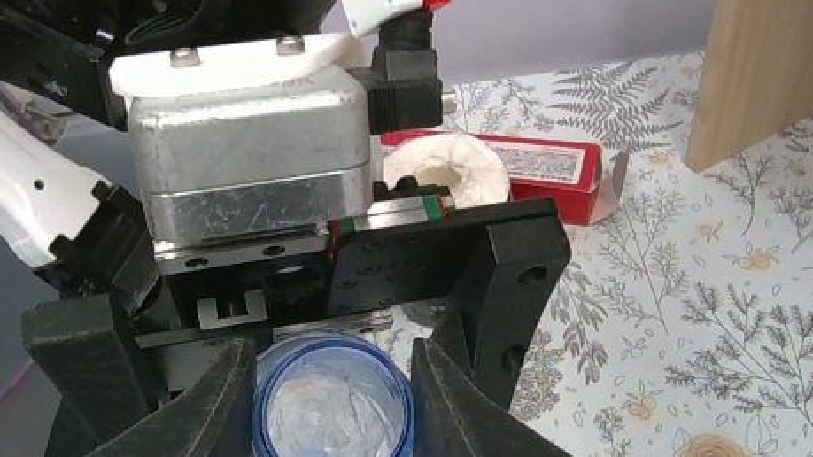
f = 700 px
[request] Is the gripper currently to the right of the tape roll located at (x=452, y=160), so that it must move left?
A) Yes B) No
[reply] B
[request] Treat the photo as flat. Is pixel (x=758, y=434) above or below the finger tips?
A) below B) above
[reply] A
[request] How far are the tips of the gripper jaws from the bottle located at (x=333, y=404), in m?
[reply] 0.013 m
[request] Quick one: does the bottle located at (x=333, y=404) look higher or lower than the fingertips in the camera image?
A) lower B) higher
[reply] A
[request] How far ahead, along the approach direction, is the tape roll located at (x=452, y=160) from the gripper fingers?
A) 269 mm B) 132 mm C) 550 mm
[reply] A
